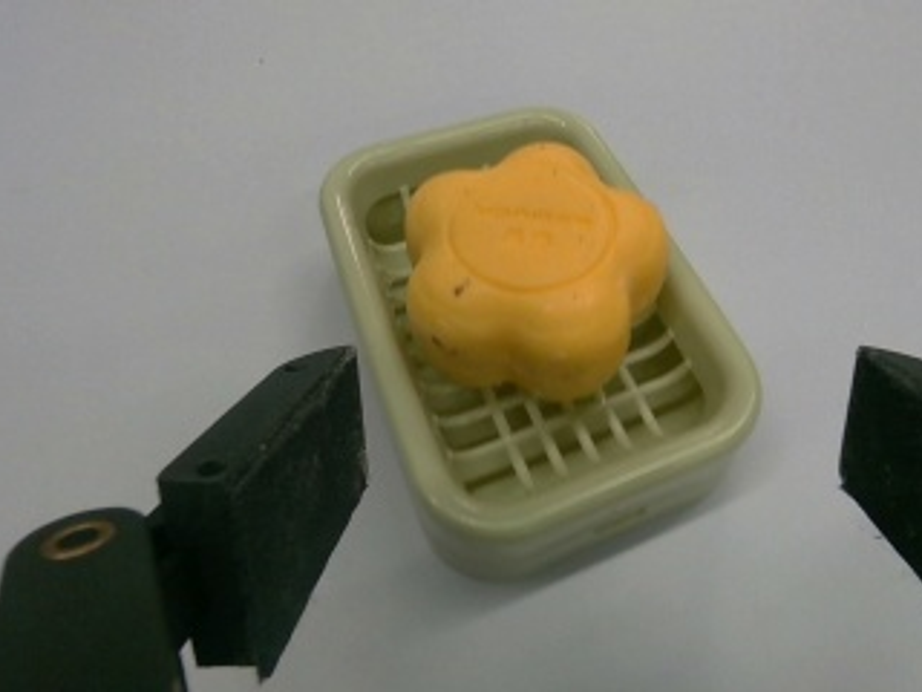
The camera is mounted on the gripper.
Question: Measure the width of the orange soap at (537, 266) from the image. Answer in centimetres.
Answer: Roughly 6.2 cm.

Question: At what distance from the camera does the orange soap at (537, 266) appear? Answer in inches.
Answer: 5.4 in or so.

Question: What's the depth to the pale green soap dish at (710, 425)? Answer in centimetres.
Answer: Estimated at 14.2 cm.

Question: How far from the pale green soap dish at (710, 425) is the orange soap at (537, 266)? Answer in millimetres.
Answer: Straight line: 53 mm.

